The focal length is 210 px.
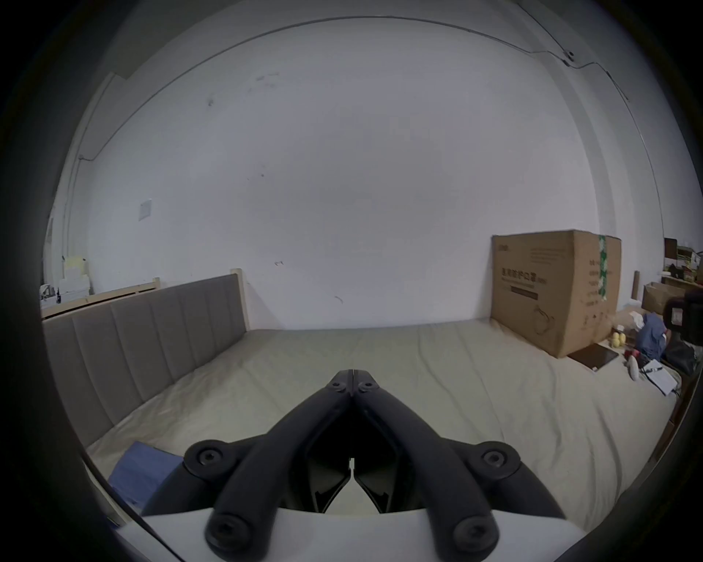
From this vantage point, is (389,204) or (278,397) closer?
(278,397)

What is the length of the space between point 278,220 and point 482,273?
1.21 metres

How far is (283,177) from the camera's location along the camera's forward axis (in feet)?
3.44

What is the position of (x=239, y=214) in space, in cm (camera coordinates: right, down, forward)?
(-67.4, -40.4, 109.2)

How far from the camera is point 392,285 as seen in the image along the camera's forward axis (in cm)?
109.9

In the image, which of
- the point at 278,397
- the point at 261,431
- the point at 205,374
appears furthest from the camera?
the point at 205,374

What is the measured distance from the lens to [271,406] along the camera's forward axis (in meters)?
0.49

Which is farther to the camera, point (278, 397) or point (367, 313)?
point (367, 313)

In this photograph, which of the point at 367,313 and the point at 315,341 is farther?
the point at 367,313

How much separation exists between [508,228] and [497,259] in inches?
8.97

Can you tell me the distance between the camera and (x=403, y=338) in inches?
36.22

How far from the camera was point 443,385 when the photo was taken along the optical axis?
1.757ft

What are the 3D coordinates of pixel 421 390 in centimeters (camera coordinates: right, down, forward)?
(20.2, 31.9, 53.2)

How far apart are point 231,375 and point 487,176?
5.319 feet

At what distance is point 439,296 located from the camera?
1091mm

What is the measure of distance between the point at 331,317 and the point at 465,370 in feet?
2.45

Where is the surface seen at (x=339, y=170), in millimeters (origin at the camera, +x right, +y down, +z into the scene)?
(-67, -604, 1027)

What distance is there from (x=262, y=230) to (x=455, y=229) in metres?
1.08

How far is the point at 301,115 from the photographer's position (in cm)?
98.1

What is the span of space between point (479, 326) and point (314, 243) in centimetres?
99.1

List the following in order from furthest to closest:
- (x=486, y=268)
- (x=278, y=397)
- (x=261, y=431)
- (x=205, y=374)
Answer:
1. (x=486, y=268)
2. (x=205, y=374)
3. (x=278, y=397)
4. (x=261, y=431)

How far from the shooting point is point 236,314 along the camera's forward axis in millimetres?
1040

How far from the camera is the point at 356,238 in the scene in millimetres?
1077
